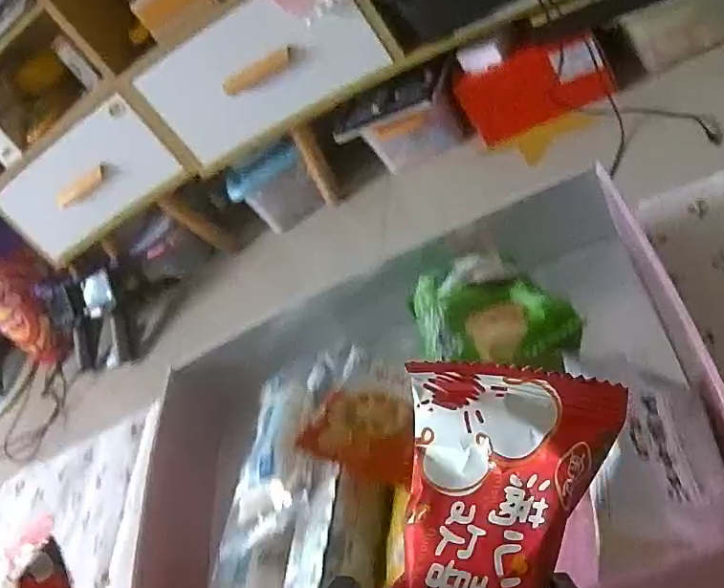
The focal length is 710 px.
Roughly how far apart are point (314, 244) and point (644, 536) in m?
1.03

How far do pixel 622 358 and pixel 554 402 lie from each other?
0.526ft

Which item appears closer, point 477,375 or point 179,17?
point 477,375

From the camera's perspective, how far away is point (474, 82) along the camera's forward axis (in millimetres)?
1020

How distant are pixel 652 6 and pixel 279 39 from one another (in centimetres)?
53.6

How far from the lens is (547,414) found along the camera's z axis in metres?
0.13

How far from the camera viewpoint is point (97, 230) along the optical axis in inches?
49.43

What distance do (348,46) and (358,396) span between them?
0.82 metres

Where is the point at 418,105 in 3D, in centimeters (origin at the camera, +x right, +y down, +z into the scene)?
(7.8, -28.4, 104.5)

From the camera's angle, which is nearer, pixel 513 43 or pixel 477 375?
pixel 477 375

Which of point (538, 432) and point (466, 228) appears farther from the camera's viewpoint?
point (466, 228)

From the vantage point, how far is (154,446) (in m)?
0.34

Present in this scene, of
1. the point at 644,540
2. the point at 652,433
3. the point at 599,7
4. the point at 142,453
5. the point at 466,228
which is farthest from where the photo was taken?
the point at 599,7

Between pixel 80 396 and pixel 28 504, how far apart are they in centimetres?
89.7

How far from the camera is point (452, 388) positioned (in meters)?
0.15

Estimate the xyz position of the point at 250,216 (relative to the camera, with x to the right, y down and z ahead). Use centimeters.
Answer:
(-21.2, -14.9, 134.3)

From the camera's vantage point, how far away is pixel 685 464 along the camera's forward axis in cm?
20.6

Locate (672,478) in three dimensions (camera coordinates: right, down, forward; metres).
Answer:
(0.095, 0.055, 0.200)

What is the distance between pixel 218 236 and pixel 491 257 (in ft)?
3.43

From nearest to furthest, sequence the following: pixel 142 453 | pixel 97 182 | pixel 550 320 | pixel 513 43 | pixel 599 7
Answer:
pixel 550 320
pixel 142 453
pixel 599 7
pixel 513 43
pixel 97 182

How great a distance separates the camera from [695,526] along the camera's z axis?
0.619ft

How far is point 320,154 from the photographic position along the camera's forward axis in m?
1.17

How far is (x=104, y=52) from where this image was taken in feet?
3.42
